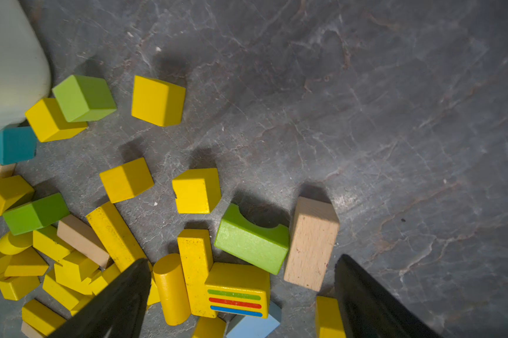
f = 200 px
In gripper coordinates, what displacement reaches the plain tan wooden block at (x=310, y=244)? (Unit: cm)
5.3 centimeters to the right, 3.1 centimeters down and 4.5 centimeters forward
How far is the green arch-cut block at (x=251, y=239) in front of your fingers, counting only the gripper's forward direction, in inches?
2.2 inches
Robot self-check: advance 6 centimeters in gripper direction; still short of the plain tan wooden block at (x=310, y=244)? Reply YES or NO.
NO
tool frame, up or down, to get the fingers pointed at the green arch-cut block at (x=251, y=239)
down
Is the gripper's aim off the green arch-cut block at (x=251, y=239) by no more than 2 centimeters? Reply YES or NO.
NO
